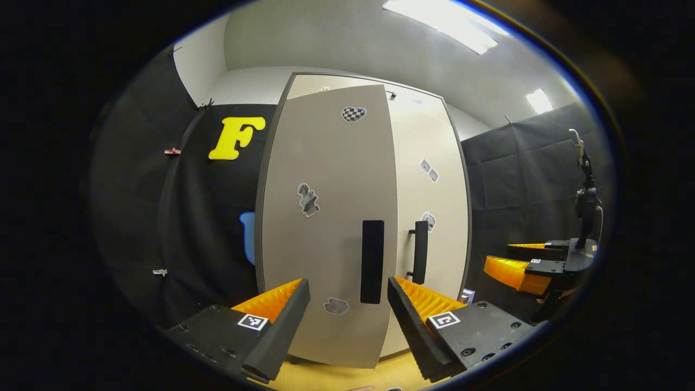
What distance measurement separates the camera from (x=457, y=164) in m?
0.417

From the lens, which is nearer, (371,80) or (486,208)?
(371,80)

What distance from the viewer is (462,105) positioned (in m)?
1.720

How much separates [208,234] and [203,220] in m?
0.085

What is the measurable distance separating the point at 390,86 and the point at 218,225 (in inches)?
39.39

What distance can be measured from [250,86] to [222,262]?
5.073 feet

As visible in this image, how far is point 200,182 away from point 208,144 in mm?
248

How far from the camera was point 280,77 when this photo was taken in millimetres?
1154

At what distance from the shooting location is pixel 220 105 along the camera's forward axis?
2.495 ft

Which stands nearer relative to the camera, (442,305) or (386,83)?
(442,305)

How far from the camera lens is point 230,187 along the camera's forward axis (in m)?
0.735

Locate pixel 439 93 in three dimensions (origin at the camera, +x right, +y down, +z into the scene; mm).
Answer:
(1200, -1525, 1624)

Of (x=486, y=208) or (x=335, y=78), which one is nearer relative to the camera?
(x=335, y=78)

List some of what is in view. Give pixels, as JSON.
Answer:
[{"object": "handle", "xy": [372, 260]}, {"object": "white wall", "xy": [201, 70]}]

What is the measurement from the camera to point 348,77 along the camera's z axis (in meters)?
0.439

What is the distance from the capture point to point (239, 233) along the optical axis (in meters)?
0.717

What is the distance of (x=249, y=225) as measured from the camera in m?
0.739

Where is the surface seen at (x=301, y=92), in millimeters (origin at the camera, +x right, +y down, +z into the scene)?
(-128, -341, 401)
